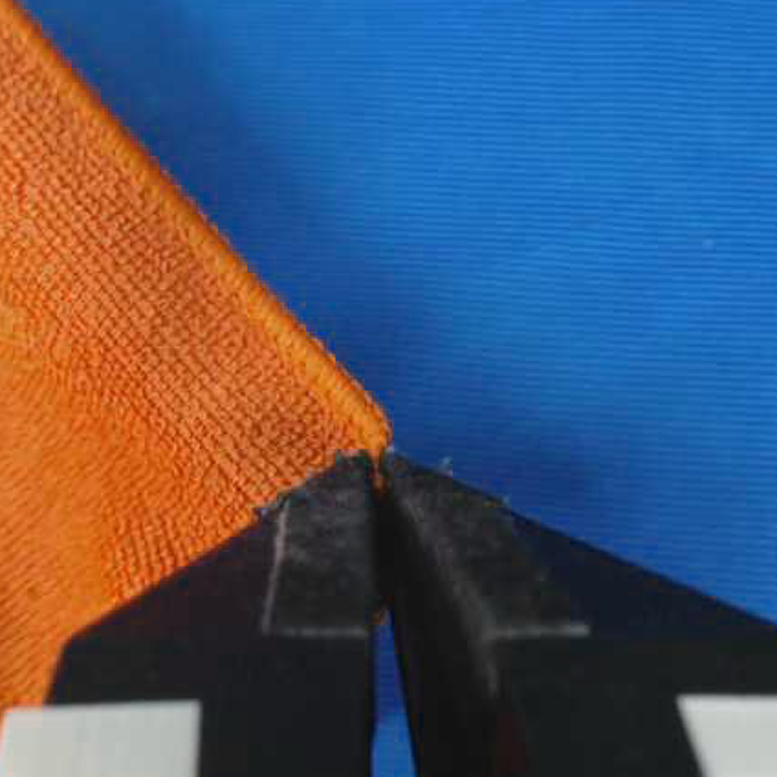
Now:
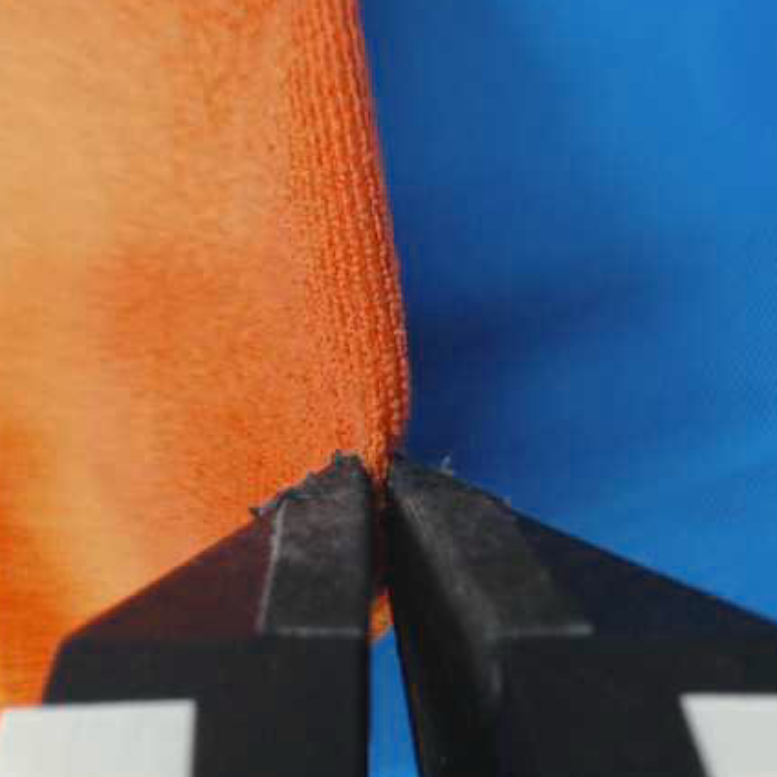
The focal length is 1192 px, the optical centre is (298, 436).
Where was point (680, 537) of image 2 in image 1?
out of view
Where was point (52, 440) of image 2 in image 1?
out of view
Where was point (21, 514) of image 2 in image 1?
out of view
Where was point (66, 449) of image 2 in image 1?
out of view
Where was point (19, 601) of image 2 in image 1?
out of view
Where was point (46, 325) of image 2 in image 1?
out of view
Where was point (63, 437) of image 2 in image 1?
out of view
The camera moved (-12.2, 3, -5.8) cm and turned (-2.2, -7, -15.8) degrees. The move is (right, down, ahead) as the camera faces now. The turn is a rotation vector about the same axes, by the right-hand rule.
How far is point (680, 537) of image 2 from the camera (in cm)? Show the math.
Same point in image 1: out of view, so can't triangulate
Estimated depth: about 24.4 cm
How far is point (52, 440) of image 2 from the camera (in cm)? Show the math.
Same point in image 1: out of view, so can't triangulate
Estimated depth: about 25.6 cm
